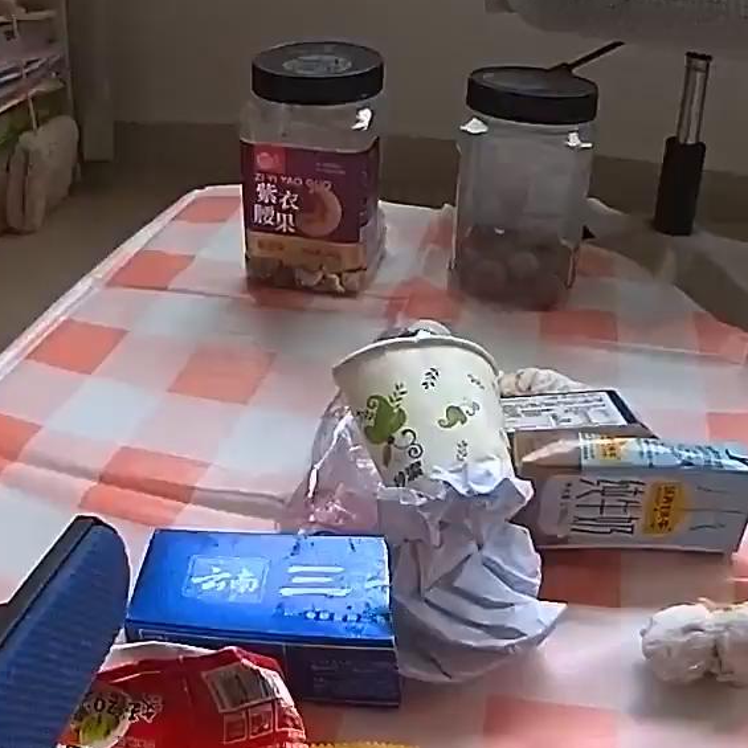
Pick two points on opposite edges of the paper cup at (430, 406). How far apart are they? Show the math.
Physical size ≈ 6.6 cm
Edge pixels: (355, 418), (498, 396)
Apparent size = √((498 - 355)² + (418 - 396)²) = 145 px
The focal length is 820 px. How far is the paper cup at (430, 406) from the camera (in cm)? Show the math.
Distance from the camera = focal length × physical size / apparent size = 820 × 6.6 / 145 = 37.3 cm
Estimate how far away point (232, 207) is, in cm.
72.9
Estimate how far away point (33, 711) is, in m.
0.076
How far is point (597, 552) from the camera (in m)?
0.387
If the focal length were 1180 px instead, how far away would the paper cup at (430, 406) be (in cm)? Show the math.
Distance from the camera = focal length × physical size / apparent size = 1180 × 6.6 / 145 = 53.7 cm
